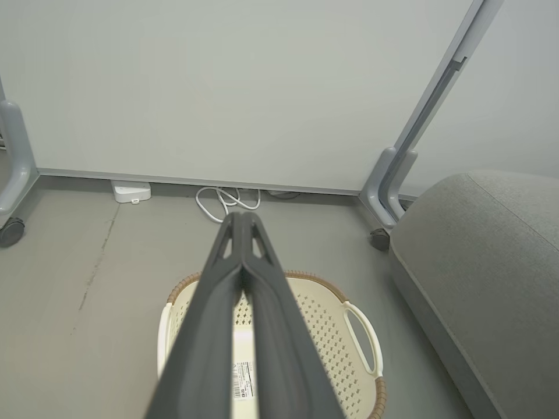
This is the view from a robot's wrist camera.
Give a pixel on the basket, and its distance along the optical axis in centimetres. Don't guess: give 'N/A' if it isn't shown.
=> (332, 337), 49.5 cm
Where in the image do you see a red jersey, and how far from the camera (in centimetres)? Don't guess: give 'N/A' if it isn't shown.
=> N/A
Point (321, 334) and point (413, 210): which one is nearer to the camera?
=> point (321, 334)
